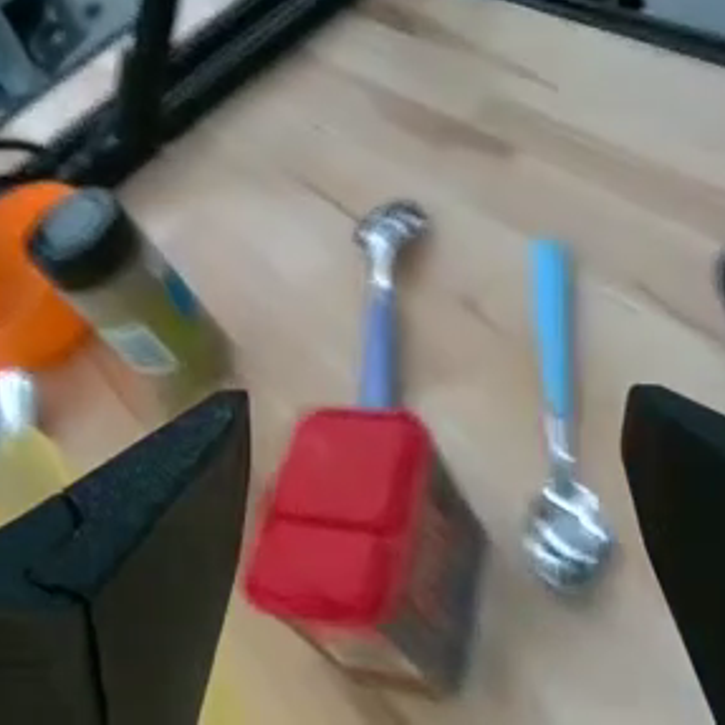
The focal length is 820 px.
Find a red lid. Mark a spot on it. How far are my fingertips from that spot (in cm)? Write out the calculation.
Where the fingertips would meet: pixel (439, 422), depth ≈ 11.0 cm
Red lid: pixel (352, 468), depth ≈ 24.6 cm
Ahead = object depth - fingertip depth = 24.6 - 11.0 = 13.6 cm
Right of the fingertips ≈ -1.4 cm
Down from the fingertips ≈ 3.8 cm
Total distance = √(ahead² + right² + down²) = √(13.6² + (-1.4)² + 3.8²) = 14.2 cm
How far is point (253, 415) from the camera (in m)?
0.380
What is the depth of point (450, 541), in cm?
26.8
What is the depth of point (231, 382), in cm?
39.9
